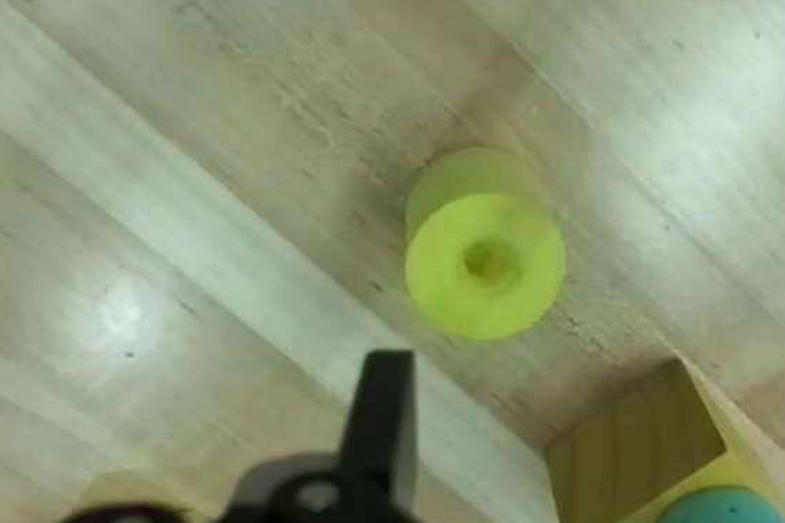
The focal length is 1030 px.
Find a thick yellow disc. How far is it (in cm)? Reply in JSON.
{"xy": [484, 234], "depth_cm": 23.7}
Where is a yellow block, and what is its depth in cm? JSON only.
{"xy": [653, 453], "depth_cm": 27.2}
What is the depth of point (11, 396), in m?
0.285
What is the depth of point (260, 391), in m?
0.291
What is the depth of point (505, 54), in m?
0.260
